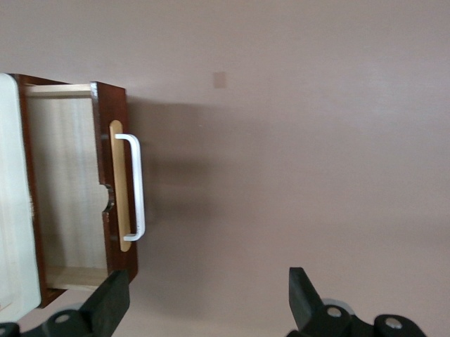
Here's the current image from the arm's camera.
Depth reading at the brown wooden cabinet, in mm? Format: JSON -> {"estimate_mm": 448}
